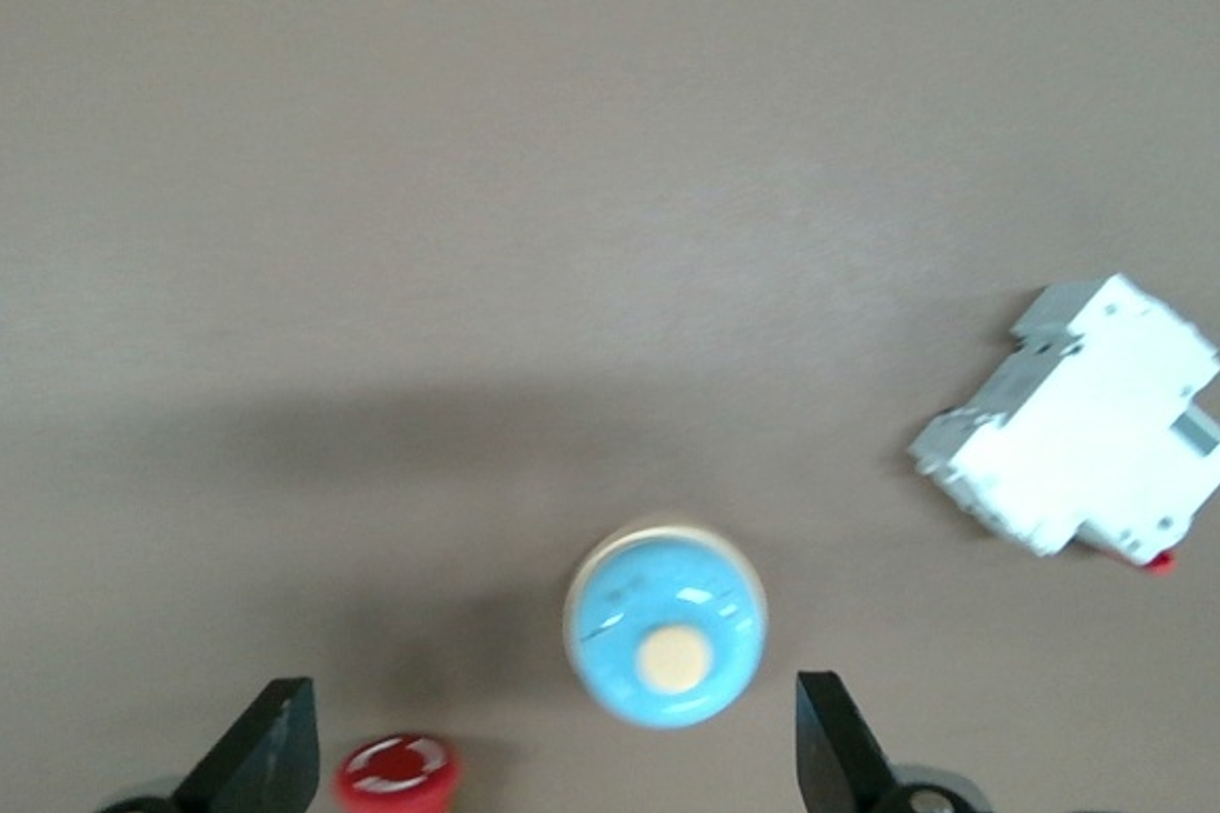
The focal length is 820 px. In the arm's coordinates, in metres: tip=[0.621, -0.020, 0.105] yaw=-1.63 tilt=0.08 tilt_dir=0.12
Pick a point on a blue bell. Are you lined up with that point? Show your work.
Blue bell: pixel (664, 628)
Where the gripper would land: (578, 556)
Gap right in the picture ≈ 0.026 m
Gap up in the picture ≈ -0.011 m
Picture right, in the arm's axes = (cos(yaw), sin(yaw)) = (cos(-1.63), sin(-1.63)) = (-0.059, -0.998)
Picture up, in the arm's axes = (-sin(yaw), cos(yaw)) = (0.998, -0.059)
Move = gap right × picture right + gap up × picture up = 0.026 × (-0.059, -0.998) + (-0.011) × (0.998, -0.059) = (-0.013, -0.025) m
Goal = tip + move = (0.621, -0.020) + (-0.013, -0.025) = (0.608, -0.045) m
Length of the move = √((-0.013)² + (-0.025)²) = 0.028 m
Lined up (within 0.02 m)? 0.028 ≥ 0.02, so no
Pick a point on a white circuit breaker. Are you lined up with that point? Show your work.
White circuit breaker: pixel (1077, 422)
Where the gripper would land: (578, 556)
Gap right in the picture ≈ 0.148 m
Gap up in the picture ≈ 0.046 m
Picture right, in the arm's axes = (cos(yaw), sin(yaw)) = (cos(-1.63), sin(-1.63)) = (-0.059, -0.998)
Picture up, in the arm's axes = (-sin(yaw), cos(yaw)) = (0.998, -0.059)
Move = gap right × picture right + gap up × picture up = 0.148 × (-0.059, -0.998) + 0.046 × (0.998, -0.059) = (0.037, -0.150) m
Goal = tip + move = (0.621, -0.020) + (0.037, -0.150) = (0.658, -0.170) m
Length of the move = √(0.037² + (-0.150)²) = 0.154 m
Lined up (within 0.02 m)? 0.154 ≥ 0.02, so no
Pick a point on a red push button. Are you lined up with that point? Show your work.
Red push button: pixel (397, 780)
Where the gripper would land: (578, 556)
Gap right in the picture ≈ -0.057 m
Gap up in the picture ≈ -0.065 m
Picture right, in the arm's axes = (cos(yaw), sin(yaw)) = (cos(-1.63), sin(-1.63)) = (-0.059, -0.998)
Picture up, in the arm's axes = (-sin(yaw), cos(yaw)) = (0.998, -0.059)
Move = gap right × picture right + gap up × picture up = -0.057 × (-0.059, -0.998) + (-0.065) × (0.998, -0.059) = (-0.062, 0.061) m
Goal = tip + move = (0.621, -0.020) + (-0.062, 0.061) = (0.559, 0.041) m
Length of the move = √((-0.062)² + 0.061²) = 0.087 m
Lined up (within 0.02 m)? 0.087 ≥ 0.02, so no
